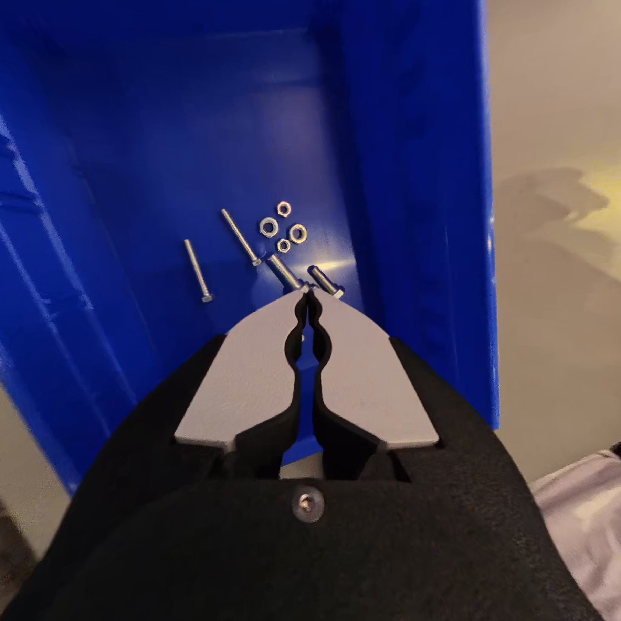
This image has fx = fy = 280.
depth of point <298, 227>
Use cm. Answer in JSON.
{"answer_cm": 20}
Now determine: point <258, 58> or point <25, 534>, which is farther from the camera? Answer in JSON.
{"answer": "point <25, 534>"}
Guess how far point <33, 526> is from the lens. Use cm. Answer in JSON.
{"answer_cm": 21}
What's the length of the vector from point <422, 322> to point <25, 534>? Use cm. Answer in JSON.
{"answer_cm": 34}
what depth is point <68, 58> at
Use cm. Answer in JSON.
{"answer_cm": 16}
